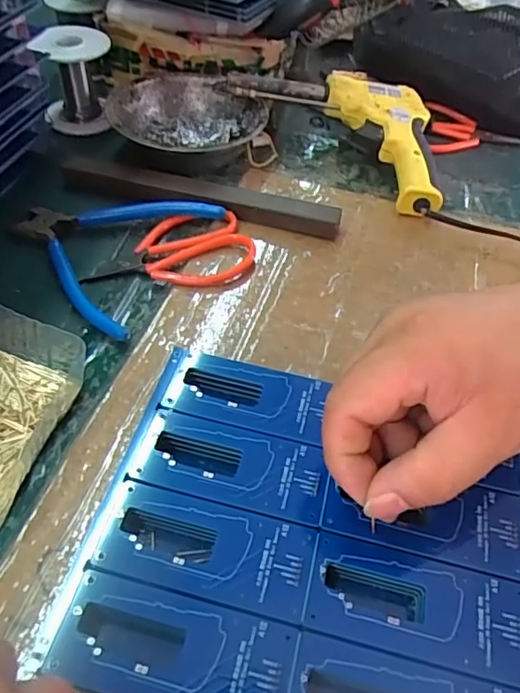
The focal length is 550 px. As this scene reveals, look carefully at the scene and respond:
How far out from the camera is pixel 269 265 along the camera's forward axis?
0.379 m

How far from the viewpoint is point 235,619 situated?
219mm

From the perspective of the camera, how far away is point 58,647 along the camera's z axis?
208 mm

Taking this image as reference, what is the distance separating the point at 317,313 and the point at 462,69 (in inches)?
12.01

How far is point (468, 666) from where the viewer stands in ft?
0.699

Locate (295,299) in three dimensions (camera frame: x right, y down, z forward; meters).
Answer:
(0.024, -0.031, 0.363)

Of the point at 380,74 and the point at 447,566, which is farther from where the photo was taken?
the point at 380,74

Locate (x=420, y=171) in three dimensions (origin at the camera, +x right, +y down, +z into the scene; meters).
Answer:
(0.124, -0.135, 0.428)

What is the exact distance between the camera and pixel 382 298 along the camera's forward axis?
0.368 metres

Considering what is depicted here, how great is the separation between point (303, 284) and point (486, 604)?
8.51 inches

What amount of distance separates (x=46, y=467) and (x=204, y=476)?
0.086m

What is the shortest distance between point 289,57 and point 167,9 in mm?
114

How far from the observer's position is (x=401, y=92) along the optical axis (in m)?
0.482

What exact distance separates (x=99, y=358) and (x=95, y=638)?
0.524ft

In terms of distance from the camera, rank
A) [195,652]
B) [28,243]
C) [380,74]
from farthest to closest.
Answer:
[380,74] → [28,243] → [195,652]

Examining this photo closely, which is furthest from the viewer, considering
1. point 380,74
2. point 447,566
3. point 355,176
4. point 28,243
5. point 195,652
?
point 380,74

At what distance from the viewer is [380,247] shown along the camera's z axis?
15.87 inches

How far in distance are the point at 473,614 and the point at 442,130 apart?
426mm

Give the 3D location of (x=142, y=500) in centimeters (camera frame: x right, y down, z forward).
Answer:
(-5.3, 6.9, 24.8)

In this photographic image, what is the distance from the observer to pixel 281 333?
342 millimetres

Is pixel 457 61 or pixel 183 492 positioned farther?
pixel 457 61

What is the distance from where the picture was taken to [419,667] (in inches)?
8.35

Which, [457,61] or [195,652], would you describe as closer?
[195,652]
